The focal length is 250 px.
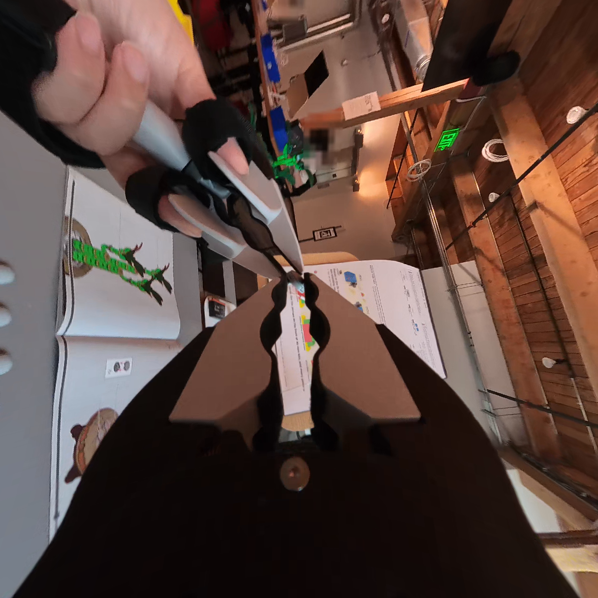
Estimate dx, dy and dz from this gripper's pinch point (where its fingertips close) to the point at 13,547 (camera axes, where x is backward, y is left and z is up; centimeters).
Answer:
(-3.7, 21.5, -20.2)

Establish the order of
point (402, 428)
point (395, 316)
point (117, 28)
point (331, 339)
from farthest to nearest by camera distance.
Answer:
1. point (395, 316)
2. point (117, 28)
3. point (331, 339)
4. point (402, 428)

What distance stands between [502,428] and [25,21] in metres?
5.433

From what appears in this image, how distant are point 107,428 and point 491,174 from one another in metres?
4.907

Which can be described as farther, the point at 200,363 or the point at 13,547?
the point at 13,547

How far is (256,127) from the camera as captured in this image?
2.415m

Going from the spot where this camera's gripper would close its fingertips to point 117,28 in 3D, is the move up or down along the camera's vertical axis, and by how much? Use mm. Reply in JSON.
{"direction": "up", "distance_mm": 105}

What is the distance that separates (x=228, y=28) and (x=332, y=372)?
169.04 inches

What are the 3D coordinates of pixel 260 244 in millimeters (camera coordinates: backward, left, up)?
(-169, 26, 36)

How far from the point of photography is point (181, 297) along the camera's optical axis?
0.450m

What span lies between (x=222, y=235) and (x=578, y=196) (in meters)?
3.776

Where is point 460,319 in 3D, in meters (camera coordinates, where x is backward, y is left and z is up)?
(-4.225, -2.724, -0.338)

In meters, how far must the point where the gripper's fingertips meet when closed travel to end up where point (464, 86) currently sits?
4.234

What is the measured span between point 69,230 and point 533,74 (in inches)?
170.91

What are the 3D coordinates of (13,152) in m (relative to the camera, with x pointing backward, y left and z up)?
(-0.237, 0.269, 0.138)

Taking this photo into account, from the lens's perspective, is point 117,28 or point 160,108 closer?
point 117,28

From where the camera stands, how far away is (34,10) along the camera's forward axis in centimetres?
8.4

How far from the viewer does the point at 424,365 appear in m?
0.079

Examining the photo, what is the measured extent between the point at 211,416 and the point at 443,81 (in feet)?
13.403

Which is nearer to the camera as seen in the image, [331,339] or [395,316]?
[331,339]

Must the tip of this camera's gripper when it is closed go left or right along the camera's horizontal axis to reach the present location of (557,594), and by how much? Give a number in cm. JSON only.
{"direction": "right", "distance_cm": 4.2}

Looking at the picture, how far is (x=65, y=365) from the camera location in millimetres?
244

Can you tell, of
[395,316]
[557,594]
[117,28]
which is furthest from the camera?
[395,316]

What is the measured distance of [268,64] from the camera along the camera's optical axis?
2362mm

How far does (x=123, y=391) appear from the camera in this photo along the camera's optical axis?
302mm

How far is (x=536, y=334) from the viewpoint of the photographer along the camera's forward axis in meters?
3.354

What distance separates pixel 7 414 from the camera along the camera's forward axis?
0.200 meters
